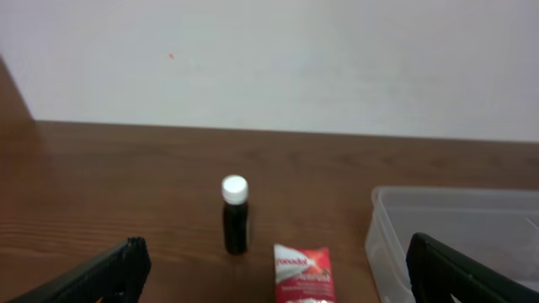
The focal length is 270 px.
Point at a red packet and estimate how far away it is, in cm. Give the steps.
Location: (303, 271)
Opposite edges: (274, 273), (332, 273)
Size in pixels = 332 - 274 = 58 px
Real size ≈ 6.7 cm
Distance from the camera = focal length * real size / size in pixels = 270 * 6.7 / 58 = 31.2 cm
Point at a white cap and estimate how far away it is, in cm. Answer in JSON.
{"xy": [235, 189], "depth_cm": 31.8}
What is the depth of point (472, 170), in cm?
55.3
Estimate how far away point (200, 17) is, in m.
0.509
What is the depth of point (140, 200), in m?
0.447
